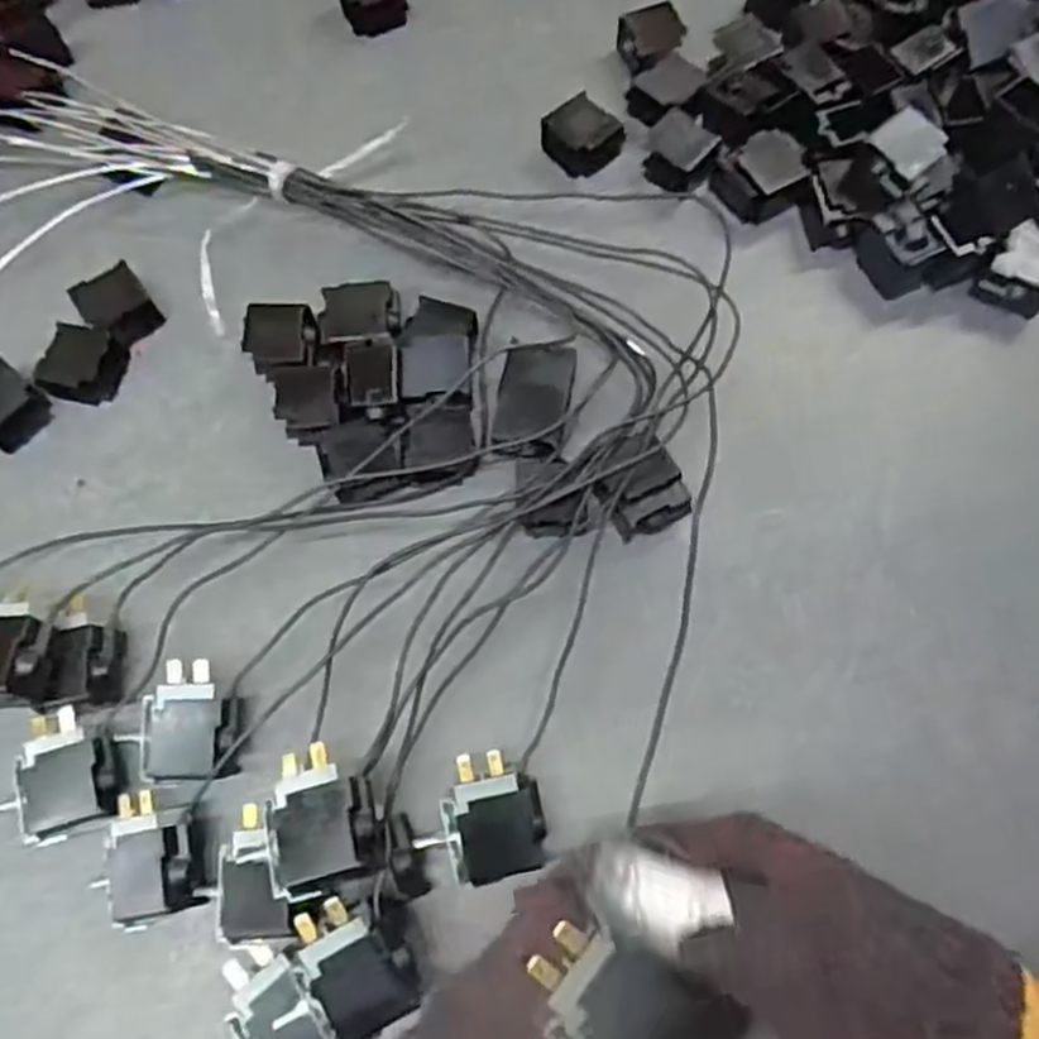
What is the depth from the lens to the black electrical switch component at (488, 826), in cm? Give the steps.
Edges: (486, 751), (486, 885)
Real size parallel to the image plane: about 6.3 cm
Size in the image = 885 - 751 = 134 px
Focal length: about 920 px
Distance = focal length * real size / size in the image = 920 * 6.3 / 134 = 43.3 cm
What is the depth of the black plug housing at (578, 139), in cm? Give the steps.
Edges: (554, 109), (609, 163)
Real size parallel to the image plane: about 4.7 cm
Size in the image = sqrt((609 - 554)^2 + (163 - 109)^2) = 77 px
Distance = focal length * real size / size in the image = 920 * 4.7 / 77 = 56.2 cm
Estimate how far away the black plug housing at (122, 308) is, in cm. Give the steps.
Edges: (95, 276), (138, 340)
Real size parallel to the image plane: about 4.5 cm
Size in the image = sqrt((138 - 95)^2 + (340 - 276)^2) = 77 px
Distance = focal length * real size / size in the image = 920 * 4.5 / 77 = 53.8 cm
